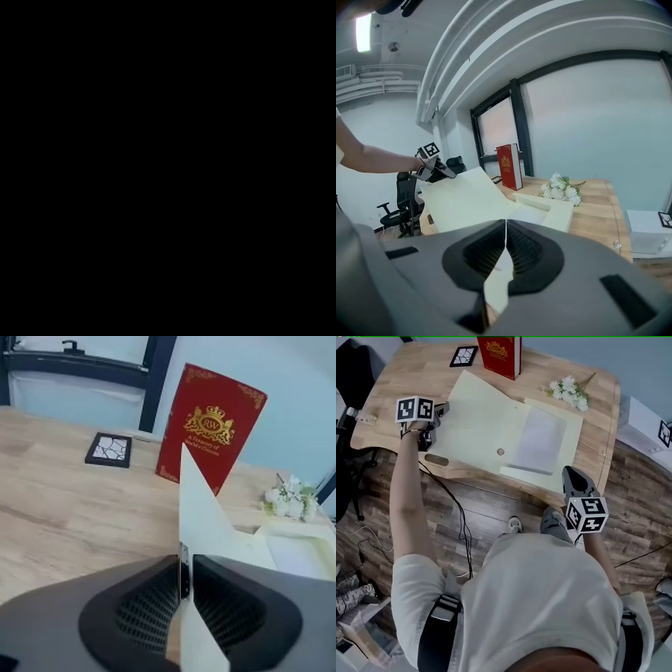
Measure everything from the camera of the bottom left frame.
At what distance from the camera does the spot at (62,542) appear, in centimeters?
The camera is 26 cm from the spot at (62,542).
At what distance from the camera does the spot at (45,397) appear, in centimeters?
The camera is 75 cm from the spot at (45,397).
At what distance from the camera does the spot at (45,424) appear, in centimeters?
The camera is 47 cm from the spot at (45,424).
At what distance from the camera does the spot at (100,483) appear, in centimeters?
The camera is 37 cm from the spot at (100,483).
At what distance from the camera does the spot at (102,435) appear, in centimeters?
The camera is 49 cm from the spot at (102,435).
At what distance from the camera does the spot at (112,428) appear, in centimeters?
The camera is 55 cm from the spot at (112,428).
